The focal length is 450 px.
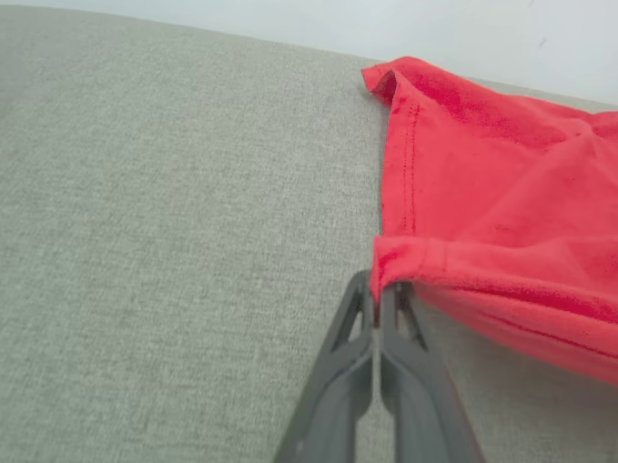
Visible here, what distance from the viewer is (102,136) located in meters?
0.256

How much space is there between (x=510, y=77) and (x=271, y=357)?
506 millimetres

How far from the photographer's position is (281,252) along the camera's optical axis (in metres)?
0.204

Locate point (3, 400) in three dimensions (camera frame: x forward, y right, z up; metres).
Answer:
(0.159, -0.106, -0.059)

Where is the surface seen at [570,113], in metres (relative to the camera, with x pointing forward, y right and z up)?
(0.319, 0.200, 0.092)

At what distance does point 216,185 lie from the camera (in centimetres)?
23.3

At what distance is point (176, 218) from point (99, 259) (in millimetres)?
37

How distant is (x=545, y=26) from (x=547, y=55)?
3.4cm

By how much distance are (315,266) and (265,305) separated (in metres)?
0.030

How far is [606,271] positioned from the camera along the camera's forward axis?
20.2 cm

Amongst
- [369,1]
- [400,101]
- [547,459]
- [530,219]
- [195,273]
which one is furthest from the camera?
[369,1]

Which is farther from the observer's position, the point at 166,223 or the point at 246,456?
the point at 166,223

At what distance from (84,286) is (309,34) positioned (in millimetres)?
436

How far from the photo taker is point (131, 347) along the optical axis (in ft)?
0.563

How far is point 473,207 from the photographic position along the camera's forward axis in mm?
236

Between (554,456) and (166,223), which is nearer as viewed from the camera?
(554,456)

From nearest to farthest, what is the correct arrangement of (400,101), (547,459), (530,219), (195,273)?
(547,459) → (195,273) → (530,219) → (400,101)

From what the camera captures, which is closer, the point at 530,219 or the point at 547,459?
the point at 547,459

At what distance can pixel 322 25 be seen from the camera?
52.4 cm

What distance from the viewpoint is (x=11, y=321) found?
0.584 ft

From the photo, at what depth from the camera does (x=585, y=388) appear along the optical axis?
165 mm

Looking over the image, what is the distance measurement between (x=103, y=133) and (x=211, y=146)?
59 mm

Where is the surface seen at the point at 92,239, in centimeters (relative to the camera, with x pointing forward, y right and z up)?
(20.5, -9.4, -0.4)
